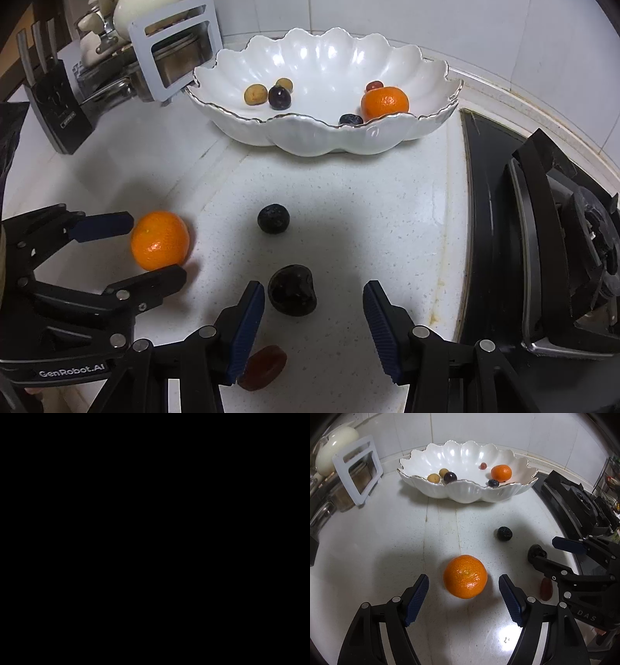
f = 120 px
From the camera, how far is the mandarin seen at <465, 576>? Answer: 10.5 centimetres
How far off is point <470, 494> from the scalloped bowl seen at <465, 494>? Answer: 0.7 centimetres
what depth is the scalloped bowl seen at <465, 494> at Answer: 14.2 centimetres
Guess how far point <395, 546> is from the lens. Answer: 15.8 centimetres
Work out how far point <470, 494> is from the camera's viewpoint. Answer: 14.1 centimetres
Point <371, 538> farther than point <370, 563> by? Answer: 2.2 centimetres
